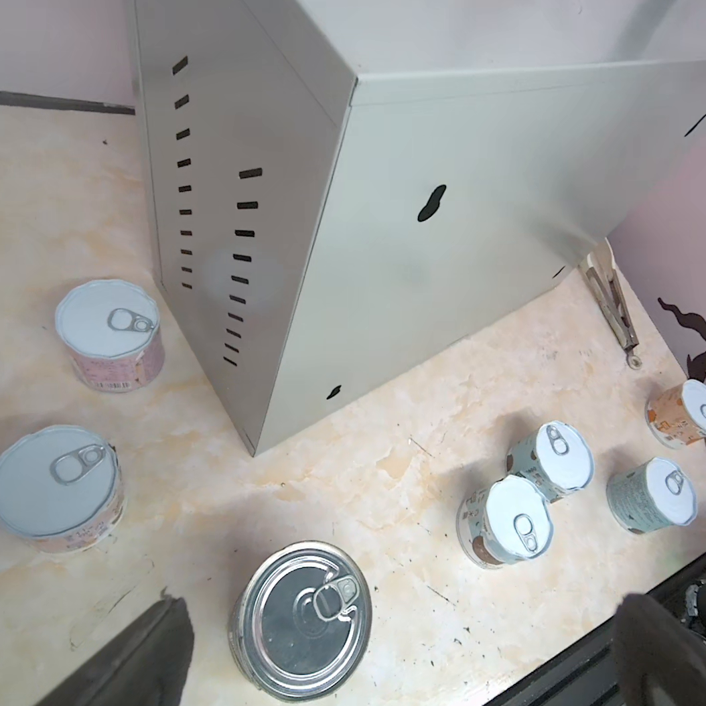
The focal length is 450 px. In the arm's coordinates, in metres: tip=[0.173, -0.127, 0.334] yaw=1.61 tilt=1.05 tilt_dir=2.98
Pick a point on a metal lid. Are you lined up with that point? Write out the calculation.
Metal lid: at (303, 618)
Going straight down, the gripper lands at: (272, 655)
Offset right in the picture ~ 0.017 m
Offset up in the picture ~ 0.018 m
Picture right, in the arm's axes = (cos(yaw), sin(yaw)) = (cos(1.61), sin(1.61)) = (-0.039, 0.999)
Picture up, in the arm's axes = (-sin(yaw), cos(yaw)) = (-0.999, -0.039)
Move = offset right * picture right + offset up * picture up = 0.017 * (-0.039, 0.999) + 0.018 * (-0.999, -0.039) = (-0.019, 0.016) m
New position = tip + move = (0.173, -0.127) + (-0.019, 0.016) = (0.154, -0.111) m
Length of the move = sqrt((-0.019)**2 + 0.016**2) = 0.025 m
Lined up (within 0.02 m)? 0.025 >= 0.02, so no
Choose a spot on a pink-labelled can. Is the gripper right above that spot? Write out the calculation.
Pink-labelled can: at (106, 314)
Going straight down, the gripper lands at: (272, 655)
Offset right in the picture ~ -0.161 m
Offset up in the picture ~ 0.230 m
Picture right, in the arm's axes = (cos(yaw), sin(yaw)) = (cos(1.61), sin(1.61)) = (-0.039, 0.999)
Picture up, in the arm's axes = (-sin(yaw), cos(yaw)) = (-0.999, -0.039)
Move = offset right * picture right + offset up * picture up = -0.161 * (-0.039, 0.999) + 0.230 * (-0.999, -0.039) = (-0.223, -0.170) m
New position = tip + move = (0.173, -0.127) + (-0.223, -0.170) = (-0.050, -0.297) m
Length of the move = sqrt((-0.223)**2 + (-0.170)**2) = 0.280 m
Lined up (within 0.02 m)? 0.280 >= 0.02, so no
